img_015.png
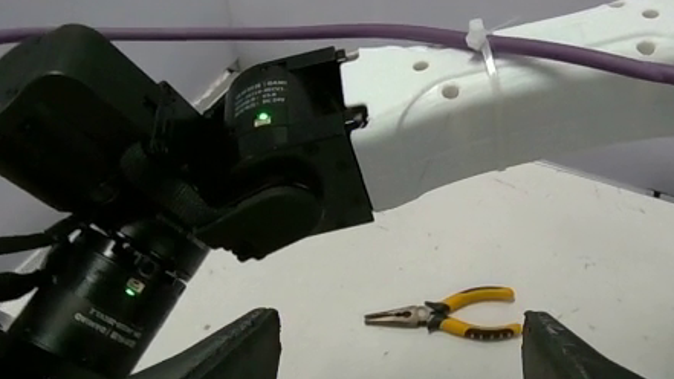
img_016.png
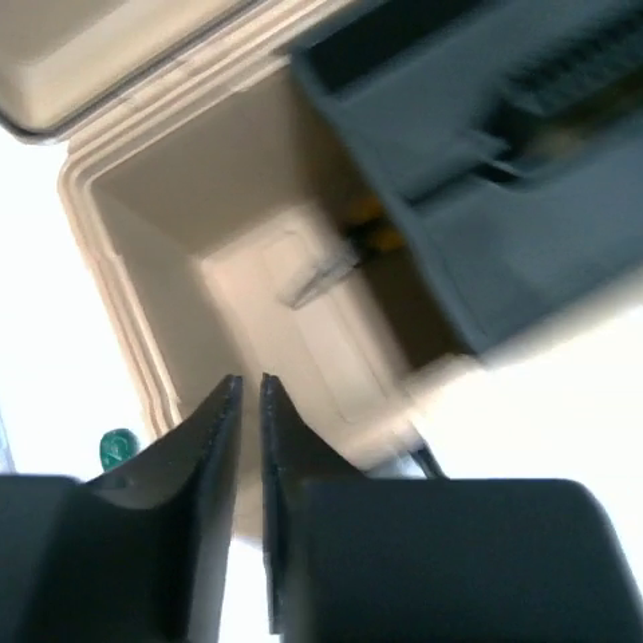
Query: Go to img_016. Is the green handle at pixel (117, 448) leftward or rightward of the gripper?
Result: Left, judging by the image.
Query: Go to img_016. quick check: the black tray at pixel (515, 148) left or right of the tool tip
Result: Right.
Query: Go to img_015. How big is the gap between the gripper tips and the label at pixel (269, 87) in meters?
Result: That's about 0.165 m.
